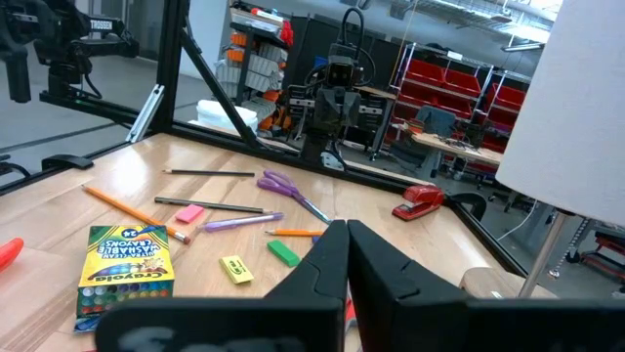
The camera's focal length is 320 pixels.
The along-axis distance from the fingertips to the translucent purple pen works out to 28.0 cm.
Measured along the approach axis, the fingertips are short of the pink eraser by 29.3 cm.
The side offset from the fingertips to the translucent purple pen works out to 13.8 cm to the left.
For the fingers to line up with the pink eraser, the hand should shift 18.2 cm to the left.
